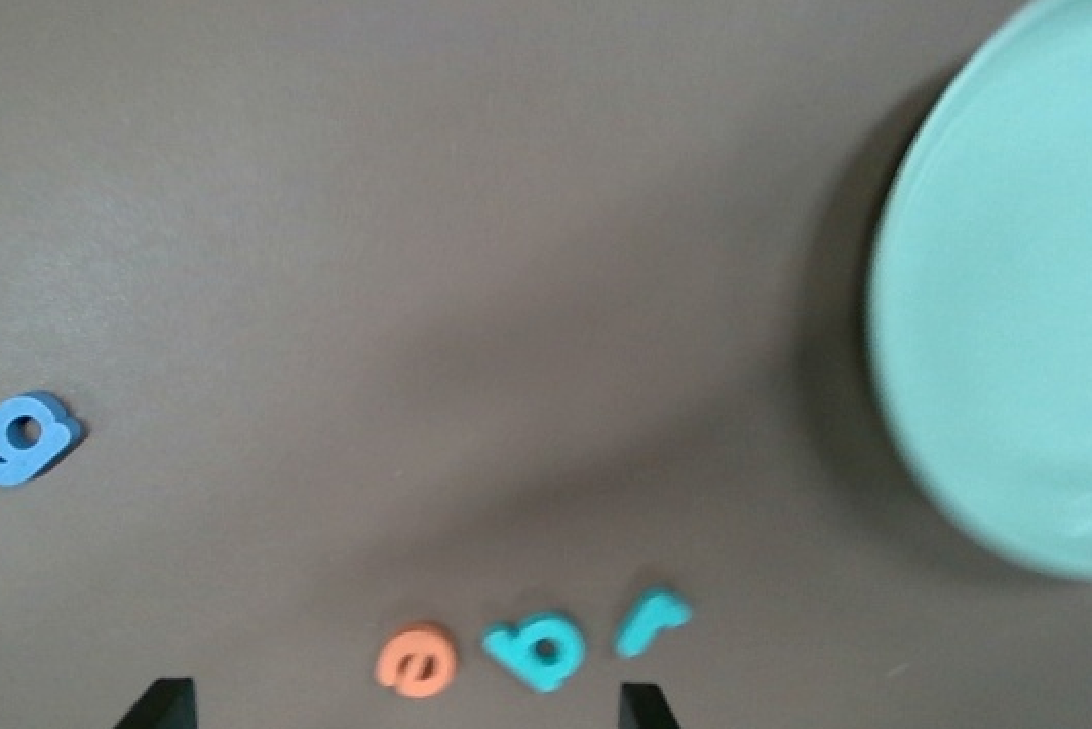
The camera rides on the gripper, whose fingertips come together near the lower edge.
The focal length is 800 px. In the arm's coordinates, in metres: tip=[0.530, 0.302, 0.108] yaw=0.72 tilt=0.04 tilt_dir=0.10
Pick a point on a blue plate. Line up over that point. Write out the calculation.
Blue plate: pixel (992, 292)
Where the gripper would land: (421, 542)
Offset right in the image: about 0.197 m
Offset up in the image: about 0.083 m
Image right, in the arm's axes = (cos(yaw), sin(yaw)) = (cos(0.72), sin(0.72)) = (0.752, 0.659)
Image up, in the arm's axes = (-sin(yaw), cos(yaw)) = (-0.659, 0.752)
Move = offset right * image right + offset up * image up = 0.197 * (0.752, 0.659) + 0.083 * (-0.659, 0.752) = (0.093, 0.192) m
New position = tip + move = (0.530, 0.302) + (0.093, 0.192) = (0.623, 0.494) m
Length of the move = sqrt(0.093^2 + 0.192^2) = 0.213 m
Already lined up (within 0.02 m)? 0.213 >= 0.02, so no
